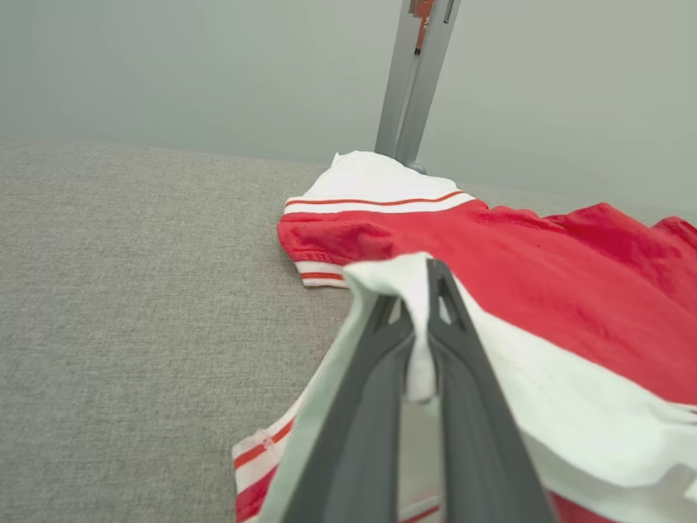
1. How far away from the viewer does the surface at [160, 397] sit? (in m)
Somewhere near 0.186 m.
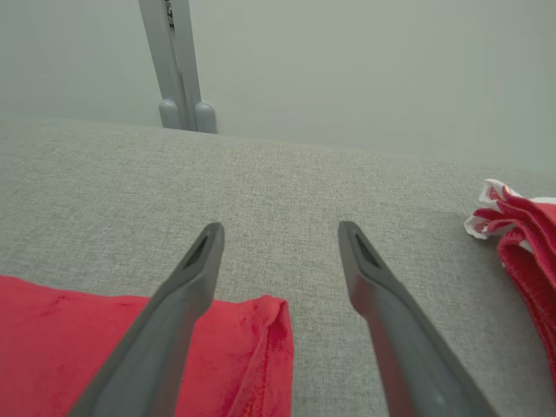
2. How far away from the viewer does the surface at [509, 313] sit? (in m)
Somewhere near 0.168 m.
